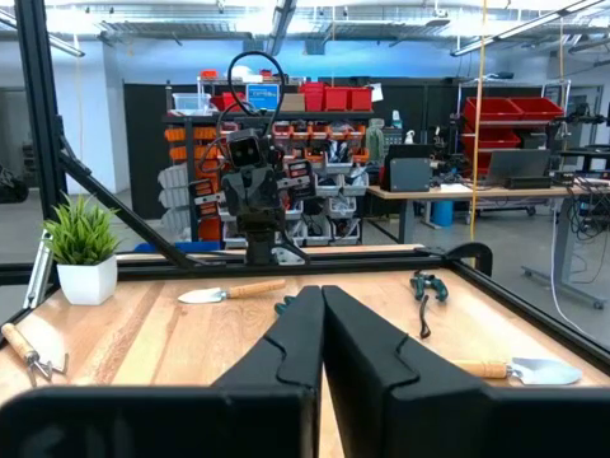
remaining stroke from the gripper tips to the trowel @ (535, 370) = 26.8 centimetres
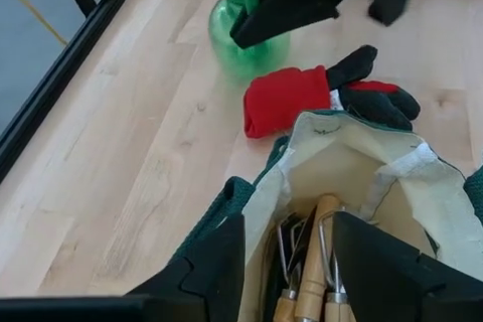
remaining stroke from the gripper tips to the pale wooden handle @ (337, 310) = 6.4 centimetres
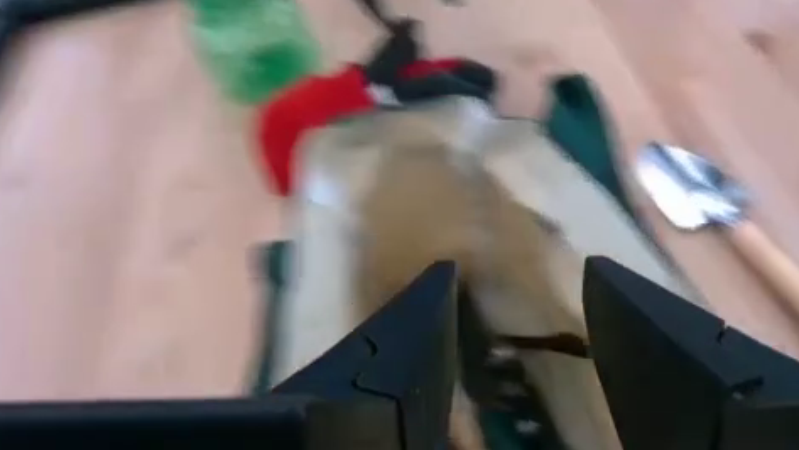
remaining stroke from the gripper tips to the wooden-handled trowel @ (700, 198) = 21.3 centimetres
